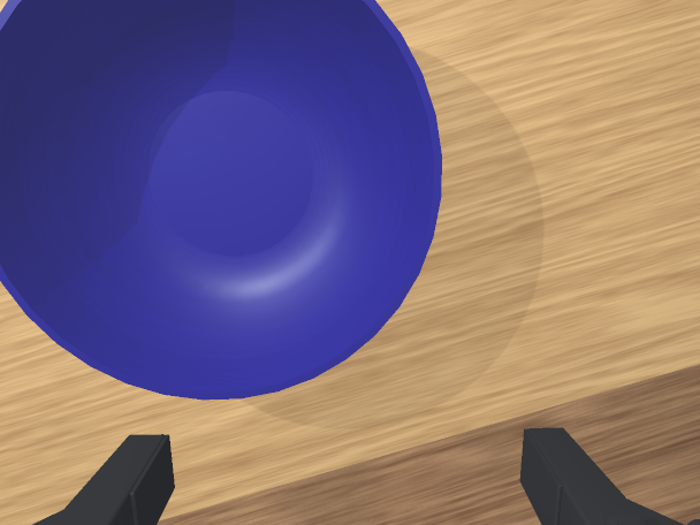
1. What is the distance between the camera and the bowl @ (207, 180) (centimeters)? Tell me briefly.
I'd say 23cm.
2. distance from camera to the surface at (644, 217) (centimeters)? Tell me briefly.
Roughly 24cm.
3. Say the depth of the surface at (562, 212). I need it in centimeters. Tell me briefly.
24cm from the camera.
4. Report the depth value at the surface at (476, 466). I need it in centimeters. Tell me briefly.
Close to 26cm.
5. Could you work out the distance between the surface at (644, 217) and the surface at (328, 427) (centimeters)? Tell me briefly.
It comes to 18cm.
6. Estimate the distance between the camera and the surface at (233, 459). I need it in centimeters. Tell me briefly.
I'd estimate 26cm.
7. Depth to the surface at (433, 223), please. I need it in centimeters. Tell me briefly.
About 19cm from the camera.
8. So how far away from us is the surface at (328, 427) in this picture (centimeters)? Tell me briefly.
Approximately 25cm.
